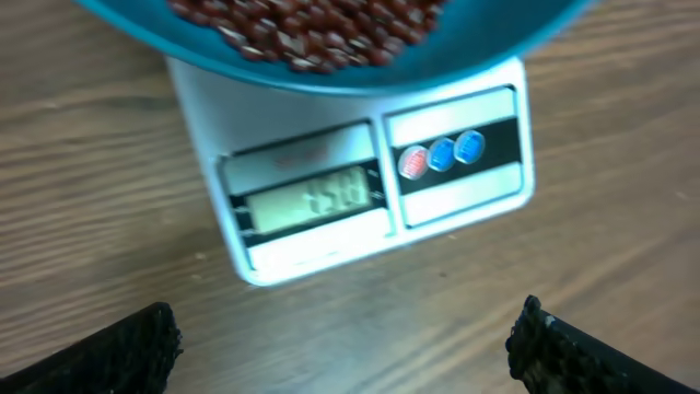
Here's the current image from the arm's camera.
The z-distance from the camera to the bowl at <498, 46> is 8.6 centimeters.
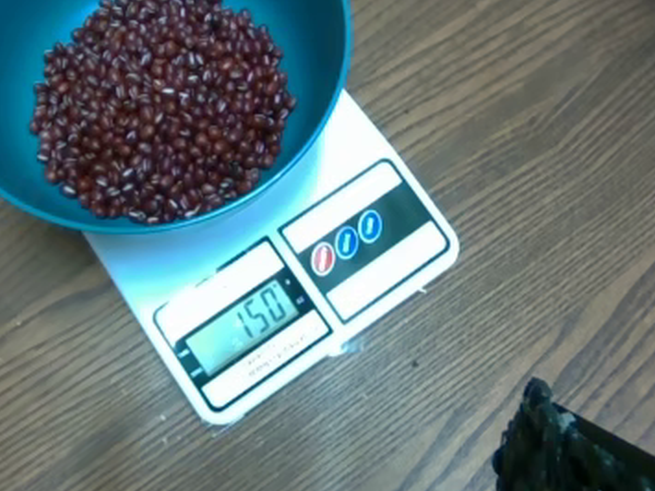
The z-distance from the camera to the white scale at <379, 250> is 30.3 centimeters.
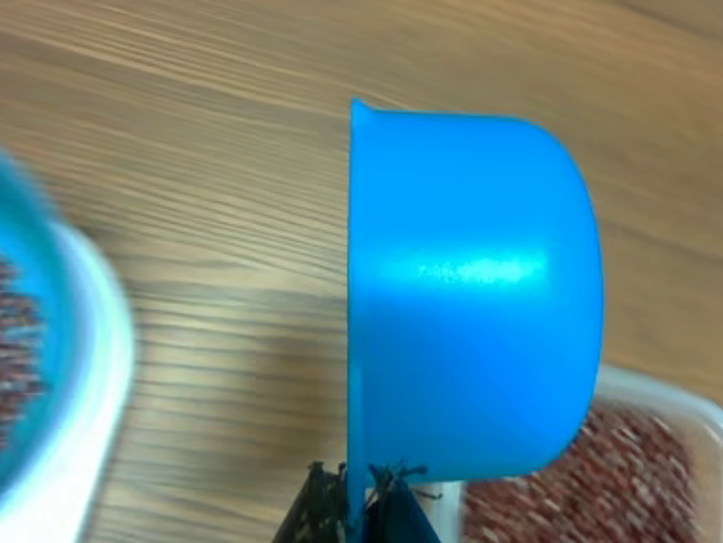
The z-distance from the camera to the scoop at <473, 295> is 9.6 centimeters.
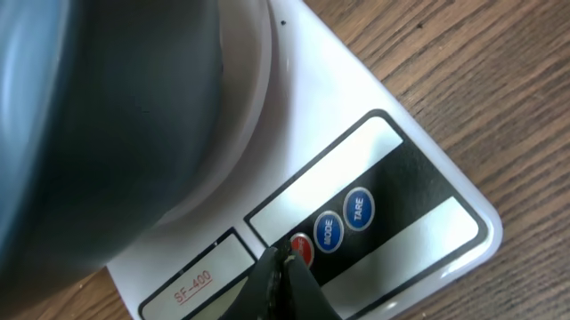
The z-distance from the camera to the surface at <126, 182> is 5.7 centimeters.
